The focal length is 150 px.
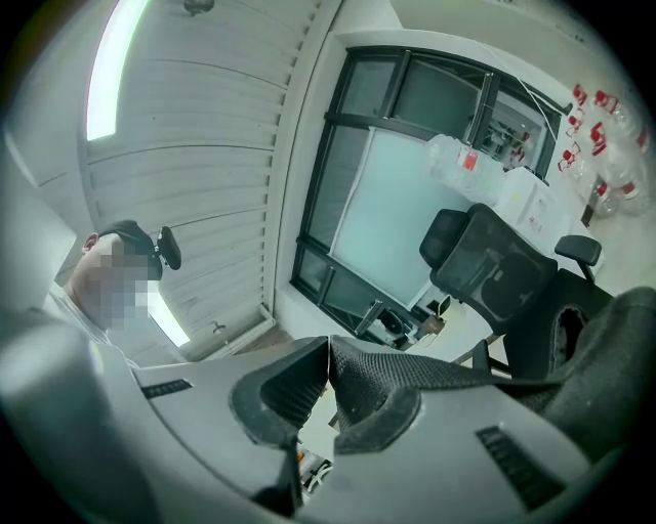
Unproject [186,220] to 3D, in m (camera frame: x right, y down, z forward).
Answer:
(-1.428, -0.414, 1.219)

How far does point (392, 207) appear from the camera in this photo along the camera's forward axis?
149.6 centimetres

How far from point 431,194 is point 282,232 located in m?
1.86

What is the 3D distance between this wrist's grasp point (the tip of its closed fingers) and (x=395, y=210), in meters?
1.65

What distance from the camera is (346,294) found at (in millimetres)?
2362

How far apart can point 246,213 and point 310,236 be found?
995 millimetres

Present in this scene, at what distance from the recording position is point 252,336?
2665mm

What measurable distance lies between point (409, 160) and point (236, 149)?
1710 mm

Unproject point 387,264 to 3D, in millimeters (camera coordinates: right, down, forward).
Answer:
(691, 35, 1723)

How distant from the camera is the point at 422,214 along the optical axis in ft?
4.39

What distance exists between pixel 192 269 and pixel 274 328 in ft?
7.14

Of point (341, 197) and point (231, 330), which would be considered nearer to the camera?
point (341, 197)

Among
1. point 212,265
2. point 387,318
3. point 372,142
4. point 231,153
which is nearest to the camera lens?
point 231,153

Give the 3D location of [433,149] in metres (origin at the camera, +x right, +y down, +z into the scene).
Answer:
(0.564, -0.600, 0.633)

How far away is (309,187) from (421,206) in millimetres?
1407

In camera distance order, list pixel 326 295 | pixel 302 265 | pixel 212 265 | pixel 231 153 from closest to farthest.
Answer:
pixel 231 153 < pixel 212 265 < pixel 326 295 < pixel 302 265

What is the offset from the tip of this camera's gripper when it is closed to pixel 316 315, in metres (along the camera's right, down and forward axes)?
(-0.186, 0.842, 2.372)

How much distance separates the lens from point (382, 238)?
1.67 metres

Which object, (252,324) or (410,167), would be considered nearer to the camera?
(410,167)

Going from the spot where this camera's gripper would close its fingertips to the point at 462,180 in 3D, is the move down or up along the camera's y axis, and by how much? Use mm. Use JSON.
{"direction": "up", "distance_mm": 479}

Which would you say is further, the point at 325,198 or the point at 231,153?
the point at 325,198

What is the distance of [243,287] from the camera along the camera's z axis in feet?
7.85

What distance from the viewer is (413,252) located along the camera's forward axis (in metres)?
1.51

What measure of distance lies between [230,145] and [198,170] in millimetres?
388

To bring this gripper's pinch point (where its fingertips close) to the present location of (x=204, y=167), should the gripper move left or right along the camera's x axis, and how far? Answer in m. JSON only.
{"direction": "left", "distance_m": 1.154}

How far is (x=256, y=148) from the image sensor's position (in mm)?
1397

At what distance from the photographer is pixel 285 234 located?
2168 mm
